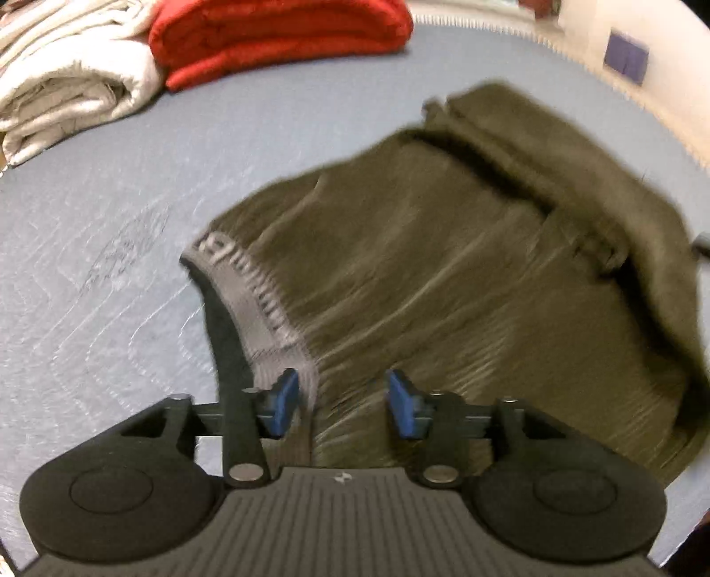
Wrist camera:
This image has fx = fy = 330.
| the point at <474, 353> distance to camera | 21 cm |
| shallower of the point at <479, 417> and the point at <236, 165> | The point at <479, 417> |
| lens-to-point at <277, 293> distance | 23 cm |
